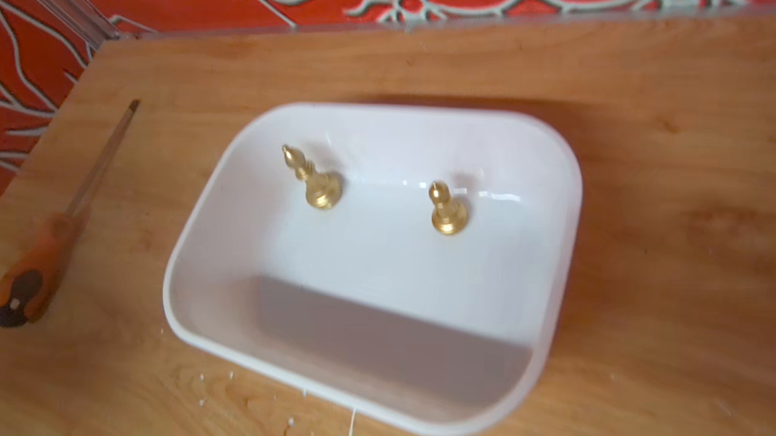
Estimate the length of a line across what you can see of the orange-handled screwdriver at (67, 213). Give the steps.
Physical size ≈ 25.8 cm
Endpoints: (5, 326), (125, 110)
Size in the image = √((125 - 5)² + (326 - 110)²) = 247 px
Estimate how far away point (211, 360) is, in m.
0.316
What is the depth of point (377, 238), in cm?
30.8
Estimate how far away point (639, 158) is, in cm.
27.1
